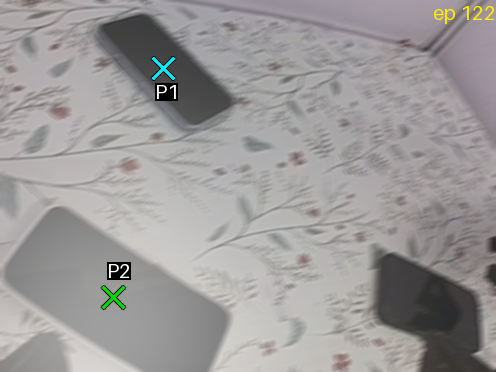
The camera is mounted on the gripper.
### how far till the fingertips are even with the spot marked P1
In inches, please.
12.7

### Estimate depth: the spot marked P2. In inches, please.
9.8

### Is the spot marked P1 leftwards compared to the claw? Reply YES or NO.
YES

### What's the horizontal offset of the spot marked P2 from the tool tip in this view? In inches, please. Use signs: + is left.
3.2

